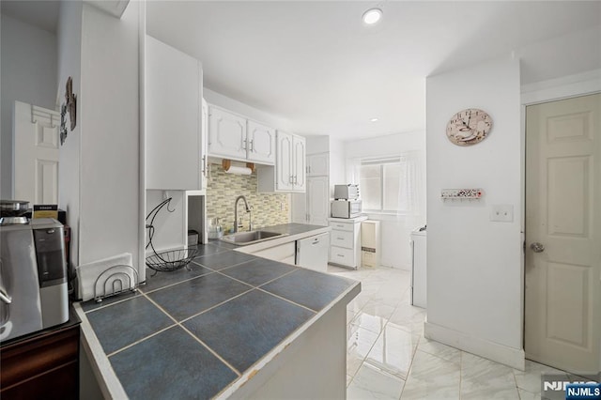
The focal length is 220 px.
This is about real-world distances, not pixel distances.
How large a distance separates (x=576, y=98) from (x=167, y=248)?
10.8 ft

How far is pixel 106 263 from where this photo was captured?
0.92 meters

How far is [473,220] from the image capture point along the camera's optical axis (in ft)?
6.11

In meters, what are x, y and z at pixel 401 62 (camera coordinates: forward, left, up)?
(1.84, -0.85, 1.15)

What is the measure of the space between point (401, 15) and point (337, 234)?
10.8 ft

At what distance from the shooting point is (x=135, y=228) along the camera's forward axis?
1022 mm

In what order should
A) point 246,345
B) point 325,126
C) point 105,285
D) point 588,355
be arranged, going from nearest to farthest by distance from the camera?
point 246,345 → point 105,285 → point 588,355 → point 325,126

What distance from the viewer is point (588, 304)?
1637mm

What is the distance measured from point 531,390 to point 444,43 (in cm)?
252

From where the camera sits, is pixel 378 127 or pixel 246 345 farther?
pixel 378 127

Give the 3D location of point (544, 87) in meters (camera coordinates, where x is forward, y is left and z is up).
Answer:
(1.80, -1.99, 0.92)

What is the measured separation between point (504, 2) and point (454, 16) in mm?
245

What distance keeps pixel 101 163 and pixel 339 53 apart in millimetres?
1716

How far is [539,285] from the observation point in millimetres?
1812

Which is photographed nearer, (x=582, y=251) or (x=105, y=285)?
(x=105, y=285)

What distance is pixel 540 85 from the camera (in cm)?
181

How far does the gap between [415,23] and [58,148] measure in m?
2.49

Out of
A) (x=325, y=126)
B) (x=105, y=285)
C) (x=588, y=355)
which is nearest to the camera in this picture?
(x=105, y=285)

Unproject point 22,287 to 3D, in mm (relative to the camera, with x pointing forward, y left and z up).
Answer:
(642, 813, -256)

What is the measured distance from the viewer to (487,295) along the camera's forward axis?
5.93 feet

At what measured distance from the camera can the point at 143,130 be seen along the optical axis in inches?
40.4

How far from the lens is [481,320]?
1834 mm

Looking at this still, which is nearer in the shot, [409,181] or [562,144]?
[562,144]
